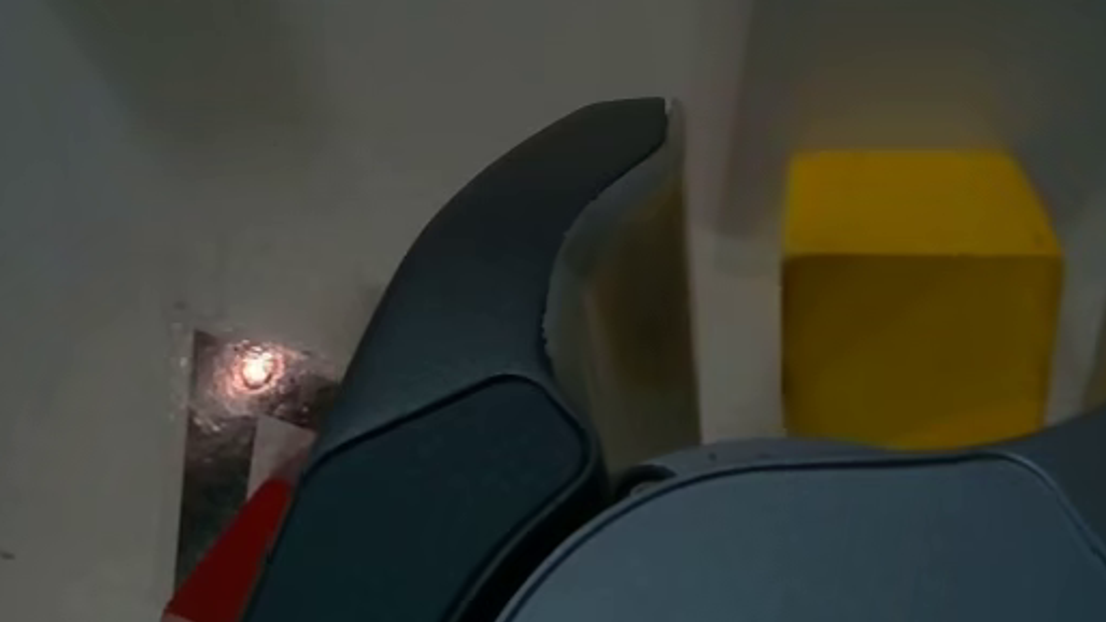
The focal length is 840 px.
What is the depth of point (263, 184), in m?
0.179
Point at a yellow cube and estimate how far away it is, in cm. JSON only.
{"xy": [919, 295], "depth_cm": 12.4}
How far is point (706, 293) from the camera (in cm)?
17.4
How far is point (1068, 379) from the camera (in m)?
0.171
